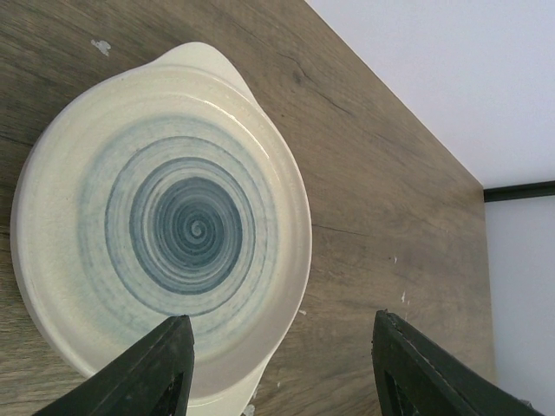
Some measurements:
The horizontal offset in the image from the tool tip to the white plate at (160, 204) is 68 millimetres to the left.
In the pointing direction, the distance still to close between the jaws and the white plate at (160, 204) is 103 millimetres.
